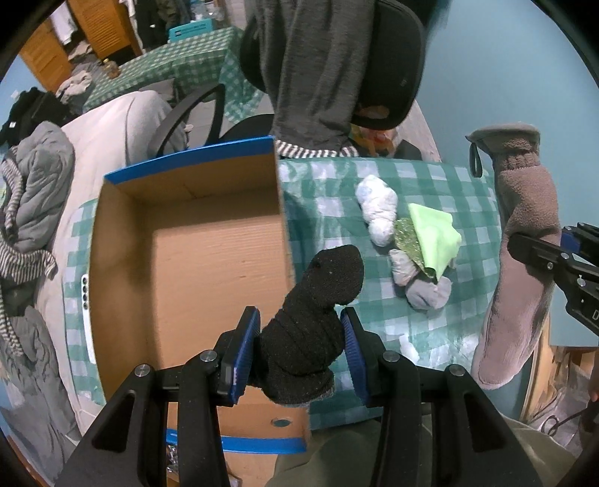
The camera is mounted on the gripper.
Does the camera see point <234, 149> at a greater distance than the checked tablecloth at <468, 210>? No
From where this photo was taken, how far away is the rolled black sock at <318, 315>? Close to 0.102 metres.
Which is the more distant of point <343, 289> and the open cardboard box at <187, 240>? The open cardboard box at <187, 240> is the farther one.
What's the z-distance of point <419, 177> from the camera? It's about 0.332 metres away.
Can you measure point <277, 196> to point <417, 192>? Close to 0.221 metres.
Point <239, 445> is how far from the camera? Somewhere near 0.153 metres.
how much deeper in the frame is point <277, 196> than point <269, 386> That's about 0.218 metres.
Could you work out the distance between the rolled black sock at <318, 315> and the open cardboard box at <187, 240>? 0.261 metres
